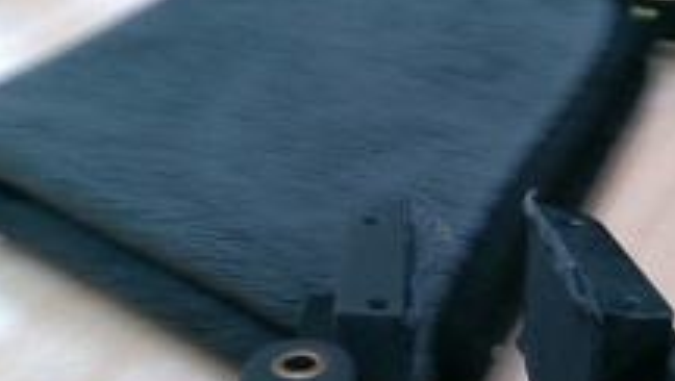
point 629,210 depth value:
18.7 cm
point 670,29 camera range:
24.6 cm
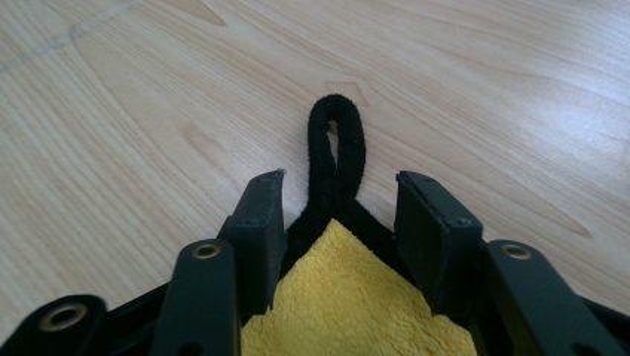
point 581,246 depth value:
10.8 cm
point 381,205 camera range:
11.6 cm
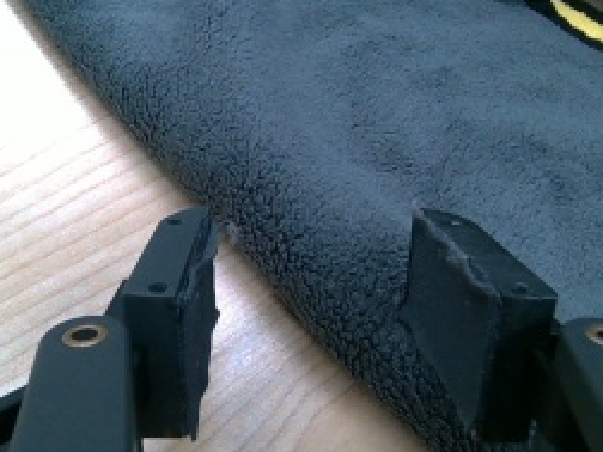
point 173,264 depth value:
7.9 cm
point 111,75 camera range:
16.0 cm
